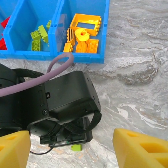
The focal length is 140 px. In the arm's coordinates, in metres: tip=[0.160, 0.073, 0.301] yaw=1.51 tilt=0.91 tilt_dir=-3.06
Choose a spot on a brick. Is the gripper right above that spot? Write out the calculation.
Brick: pixel (76, 148)
Spot straight below the gripper: (92, 146)
Error right in the image ≈ -0.038 m
Error up in the image ≈ -0.004 m
Image right, in the arm's axes = (cos(yaw), sin(yaw)) = (cos(1.51), sin(1.51)) = (0.061, 0.998)
Image up, in the arm's axes = (-sin(yaw), cos(yaw)) = (-0.998, 0.061)
Move = error right × image right + error up × image up = -0.038 × (0.061, 0.998) + (-0.004) × (-0.998, 0.061) = (0.002, -0.038) m
Goal = tip + move = (0.160, 0.073) + (0.002, -0.038) = (0.162, 0.035) m
Distance to move = √(0.002² + (-0.038)²) = 0.038 m
Lined up (within 0.02 m)? 0.038 ≥ 0.02, so no
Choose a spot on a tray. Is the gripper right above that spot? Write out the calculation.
Tray: pixel (40, 55)
Spot straight below the gripper: (92, 146)
Error right in the image ≈ -0.137 m
Error up in the image ≈ 0.266 m
Image right, in the arm's axes = (cos(yaw), sin(yaw)) = (cos(1.51), sin(1.51)) = (0.061, 0.998)
Image up, in the arm's axes = (-sin(yaw), cos(yaw)) = (-0.998, 0.061)
Move = error right × image right + error up × image up = -0.137 × (0.061, 0.998) + 0.266 × (-0.998, 0.061) = (-0.274, -0.121) m
Goal = tip + move = (0.160, 0.073) + (-0.274, -0.121) = (-0.114, -0.048) m
Distance to move = √((-0.274)² + (-0.121)²) = 0.300 m
Lined up (within 0.02 m)? 0.300 ≥ 0.02, so no
